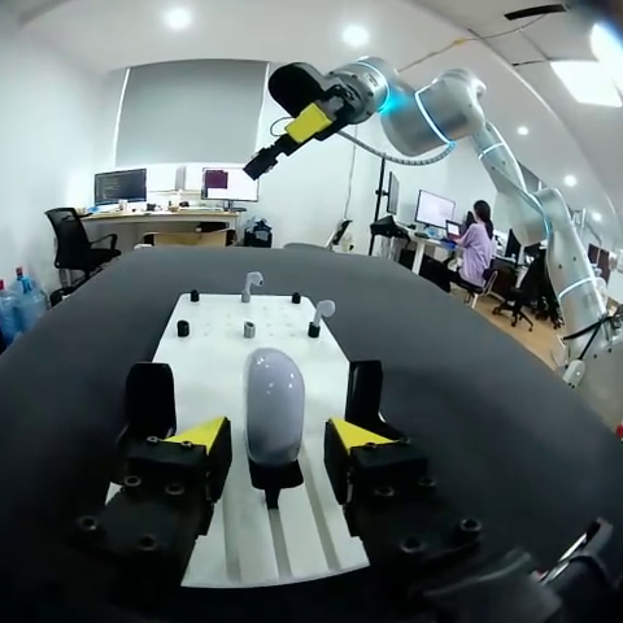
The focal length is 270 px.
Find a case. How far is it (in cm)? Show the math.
Pixel: (275, 399)
Edges: (245, 428), (303, 428)
Apparent size = 303 - 245 = 58 px
Physical size ≈ 2.2 cm
Distance from the camera = focal length * physical size / apparent size = 270 * 2.2 / 58 = 10.2 cm
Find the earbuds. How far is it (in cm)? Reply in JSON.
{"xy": [322, 313], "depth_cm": 25.0}
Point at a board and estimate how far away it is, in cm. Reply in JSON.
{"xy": [226, 371], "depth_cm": 19.8}
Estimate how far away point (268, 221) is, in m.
2.703
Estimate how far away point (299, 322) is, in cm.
28.6
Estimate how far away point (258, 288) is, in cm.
38.3
